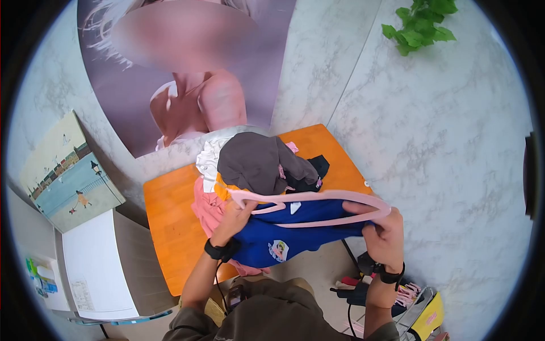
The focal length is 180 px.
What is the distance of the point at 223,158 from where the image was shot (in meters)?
0.734

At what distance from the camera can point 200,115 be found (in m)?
0.638

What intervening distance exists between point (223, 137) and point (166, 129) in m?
0.287

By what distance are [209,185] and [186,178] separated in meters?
0.199

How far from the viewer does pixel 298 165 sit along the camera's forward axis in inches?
31.70

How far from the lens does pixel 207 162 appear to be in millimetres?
771

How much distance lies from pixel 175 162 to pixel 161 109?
1.081 feet

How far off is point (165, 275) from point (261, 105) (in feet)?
2.790

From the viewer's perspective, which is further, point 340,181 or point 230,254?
point 340,181

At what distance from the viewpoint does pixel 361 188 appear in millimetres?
907

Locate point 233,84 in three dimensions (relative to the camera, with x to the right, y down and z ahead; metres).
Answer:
(-0.149, -0.354, 0.600)

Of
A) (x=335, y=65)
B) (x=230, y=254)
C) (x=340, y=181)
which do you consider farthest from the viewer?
(x=340, y=181)

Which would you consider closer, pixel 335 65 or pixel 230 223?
pixel 230 223

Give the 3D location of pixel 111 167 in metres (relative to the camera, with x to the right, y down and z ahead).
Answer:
(-0.776, -0.041, 0.575)

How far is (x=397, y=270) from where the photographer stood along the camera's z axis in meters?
0.195

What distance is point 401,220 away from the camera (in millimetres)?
168

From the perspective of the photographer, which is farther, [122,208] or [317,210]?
[122,208]

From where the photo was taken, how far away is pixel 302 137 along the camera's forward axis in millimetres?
1059

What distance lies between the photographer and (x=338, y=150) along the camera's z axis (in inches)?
41.38

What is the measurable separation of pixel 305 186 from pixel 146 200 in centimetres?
78.0

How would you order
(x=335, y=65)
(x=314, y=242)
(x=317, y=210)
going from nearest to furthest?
(x=317, y=210)
(x=314, y=242)
(x=335, y=65)

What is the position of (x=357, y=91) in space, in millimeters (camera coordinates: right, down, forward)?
(491, -485, 829)

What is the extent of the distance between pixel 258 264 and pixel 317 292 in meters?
1.107
